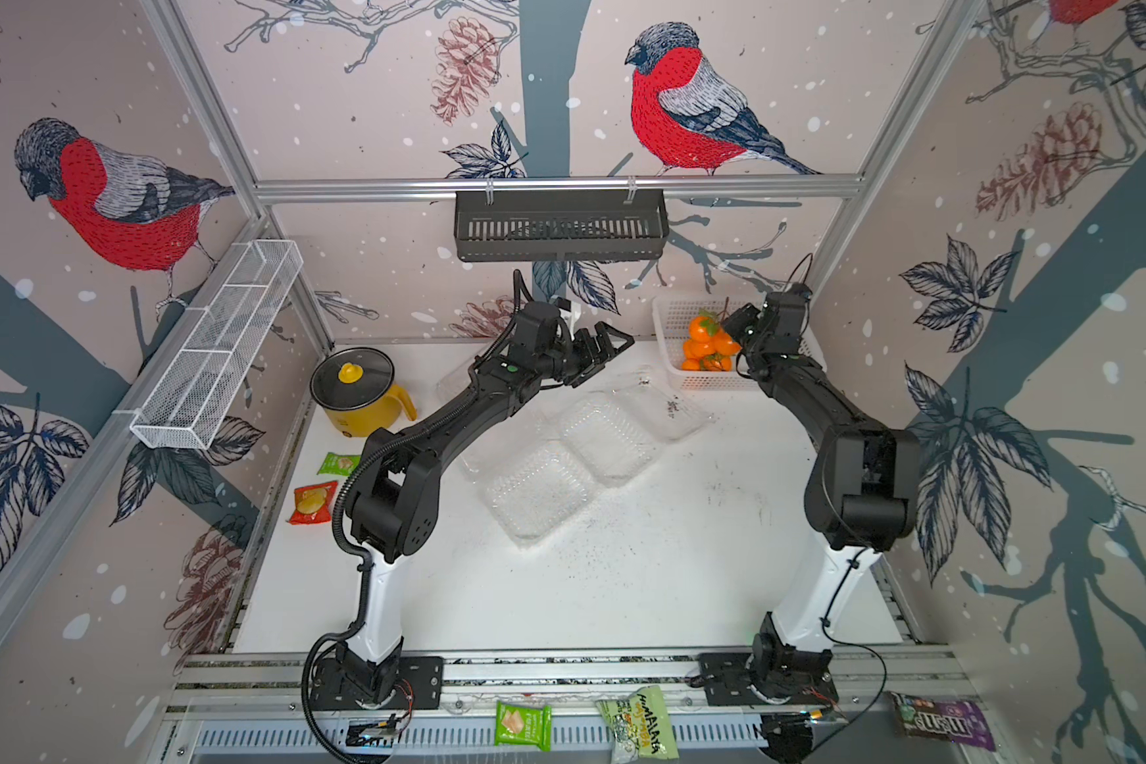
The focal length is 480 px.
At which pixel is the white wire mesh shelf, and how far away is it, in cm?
(181, 415), 70.1 cm
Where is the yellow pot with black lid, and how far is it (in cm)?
(358, 394), 105.0 cm
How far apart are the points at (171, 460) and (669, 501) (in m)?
0.874
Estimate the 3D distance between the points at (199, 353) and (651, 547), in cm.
84.4
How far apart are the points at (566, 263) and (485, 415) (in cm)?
60.9
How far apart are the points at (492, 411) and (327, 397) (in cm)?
56.1
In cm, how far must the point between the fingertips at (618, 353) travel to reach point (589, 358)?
10.8
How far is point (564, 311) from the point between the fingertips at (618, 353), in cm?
12.4
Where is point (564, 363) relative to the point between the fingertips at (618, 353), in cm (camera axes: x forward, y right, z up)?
-8.8, -10.3, -2.2
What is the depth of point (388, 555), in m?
0.546
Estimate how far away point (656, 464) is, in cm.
99.8
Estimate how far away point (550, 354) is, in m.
0.763
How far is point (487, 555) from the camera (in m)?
0.889
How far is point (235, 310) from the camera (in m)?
0.855
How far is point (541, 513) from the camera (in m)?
0.929
